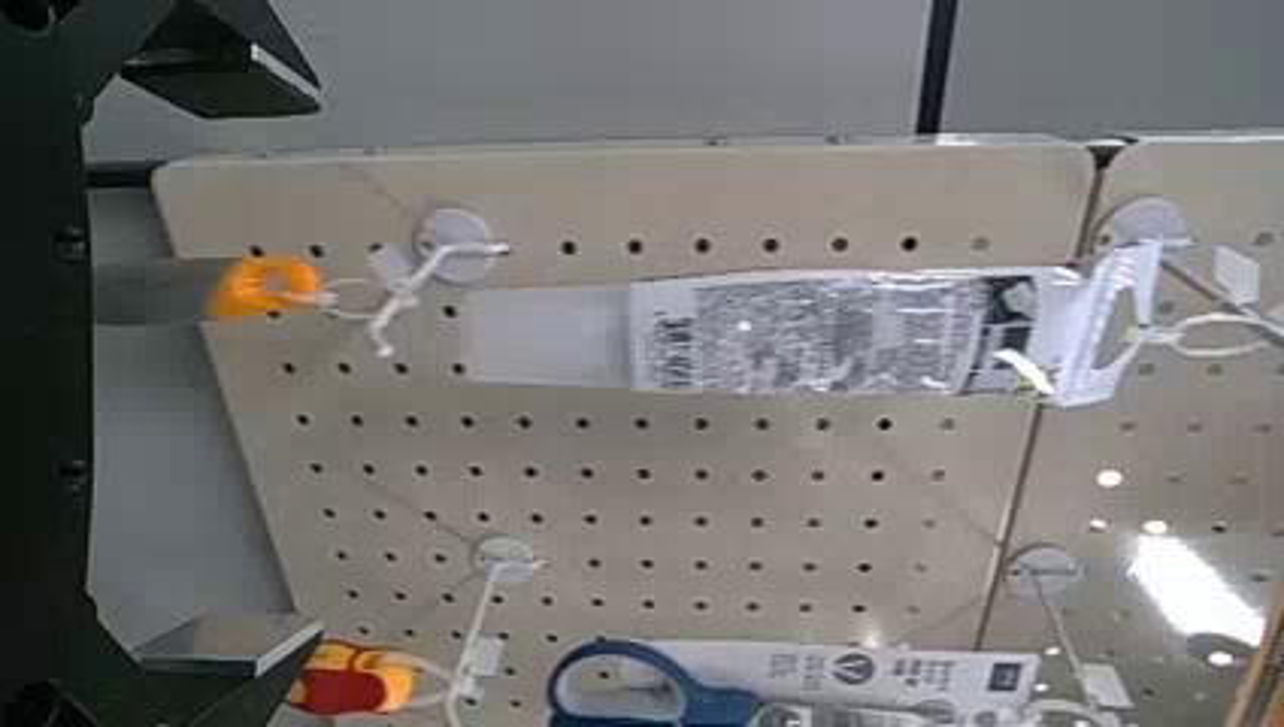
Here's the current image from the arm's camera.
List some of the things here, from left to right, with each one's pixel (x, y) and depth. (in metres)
- orange handled tool: [201, 289], 0.227 m
- orange handled tool: [340, 677], 0.286 m
- white pegboard hook: [455, 246], 0.281 m
- white pegboard hook: [498, 558], 0.358 m
- beige pegboard: [813, 519], 0.337 m
- clear plastic package: [1009, 331], 0.185 m
- white pegboard hook: [1040, 574], 0.340 m
- white pegboard hook: [1155, 219], 0.261 m
- beige pegboard: [1194, 446], 0.305 m

